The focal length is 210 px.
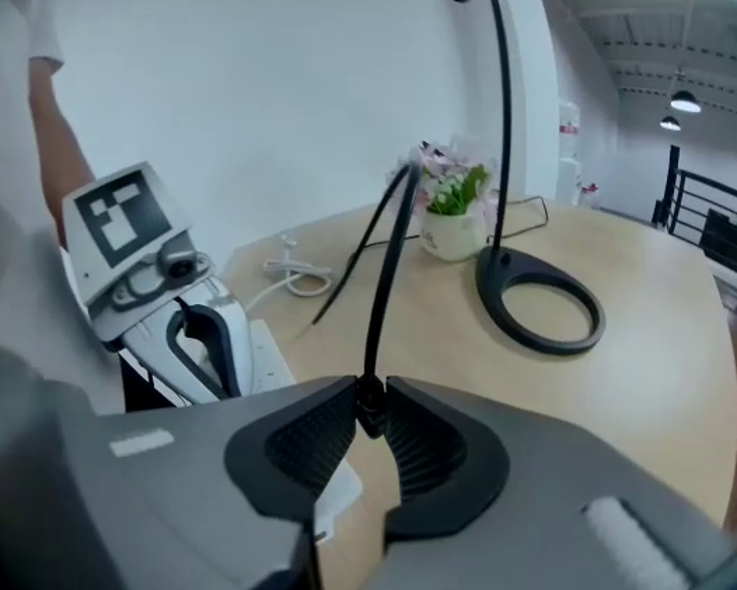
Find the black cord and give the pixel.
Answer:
[390, 255]

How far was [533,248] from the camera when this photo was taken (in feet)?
1.078

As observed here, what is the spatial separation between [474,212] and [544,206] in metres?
0.458

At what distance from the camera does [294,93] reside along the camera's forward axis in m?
0.485

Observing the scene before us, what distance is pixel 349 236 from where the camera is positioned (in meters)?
0.522

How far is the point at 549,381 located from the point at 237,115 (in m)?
0.891

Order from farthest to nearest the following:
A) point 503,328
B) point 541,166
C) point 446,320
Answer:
point 541,166
point 446,320
point 503,328

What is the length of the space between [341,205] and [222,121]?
49.8cm

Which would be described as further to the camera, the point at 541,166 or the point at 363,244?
the point at 541,166

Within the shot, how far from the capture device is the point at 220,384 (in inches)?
5.52

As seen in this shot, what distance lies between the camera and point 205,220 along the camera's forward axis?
56.6 cm

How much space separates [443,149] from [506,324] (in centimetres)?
23.7

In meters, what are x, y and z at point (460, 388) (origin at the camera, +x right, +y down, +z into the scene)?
(0.079, 0.083, 0.171)

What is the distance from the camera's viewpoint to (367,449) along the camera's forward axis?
14.5 centimetres

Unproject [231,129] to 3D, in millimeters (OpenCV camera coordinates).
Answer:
(-423, -495, 468)

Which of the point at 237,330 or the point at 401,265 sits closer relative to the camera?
the point at 237,330

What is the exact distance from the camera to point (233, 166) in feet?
1.730

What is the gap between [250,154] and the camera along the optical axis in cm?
53.4
